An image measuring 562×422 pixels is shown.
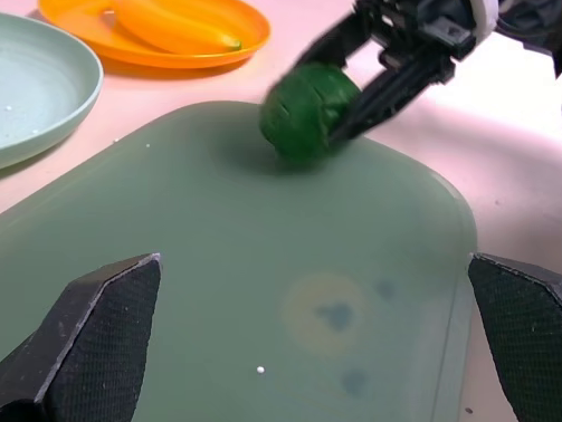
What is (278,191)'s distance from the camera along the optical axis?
0.825 ft

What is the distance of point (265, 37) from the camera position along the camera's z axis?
1.332 ft

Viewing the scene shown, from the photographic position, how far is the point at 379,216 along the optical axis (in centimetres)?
25.0

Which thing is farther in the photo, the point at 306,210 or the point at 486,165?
the point at 486,165

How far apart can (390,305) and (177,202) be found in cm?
11.8

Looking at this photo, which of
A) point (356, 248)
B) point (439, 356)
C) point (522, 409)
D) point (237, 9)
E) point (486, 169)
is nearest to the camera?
point (522, 409)

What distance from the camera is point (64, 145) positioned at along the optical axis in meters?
0.254

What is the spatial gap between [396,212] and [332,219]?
1.62 inches

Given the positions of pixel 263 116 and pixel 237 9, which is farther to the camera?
pixel 237 9

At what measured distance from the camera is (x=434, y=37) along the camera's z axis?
241 mm

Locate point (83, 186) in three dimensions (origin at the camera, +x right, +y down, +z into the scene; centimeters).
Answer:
(-10.3, -1.2, 22.8)

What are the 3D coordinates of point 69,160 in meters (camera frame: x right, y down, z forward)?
(-0.118, -0.028, 0.245)

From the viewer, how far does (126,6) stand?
0.377 m

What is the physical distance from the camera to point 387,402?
0.163 m

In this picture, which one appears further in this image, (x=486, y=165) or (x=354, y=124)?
(x=486, y=165)

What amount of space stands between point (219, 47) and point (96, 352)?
33.8 centimetres

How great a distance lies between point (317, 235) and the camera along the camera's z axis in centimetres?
22.9

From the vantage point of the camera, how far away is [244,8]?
45.5cm

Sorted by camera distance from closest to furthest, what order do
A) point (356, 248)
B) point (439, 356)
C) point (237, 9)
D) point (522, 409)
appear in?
point (522, 409), point (439, 356), point (356, 248), point (237, 9)

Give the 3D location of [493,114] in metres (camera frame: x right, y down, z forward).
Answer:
(0.194, -0.089, 0.408)

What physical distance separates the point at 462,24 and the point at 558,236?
0.142m

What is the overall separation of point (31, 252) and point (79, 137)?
0.098 m
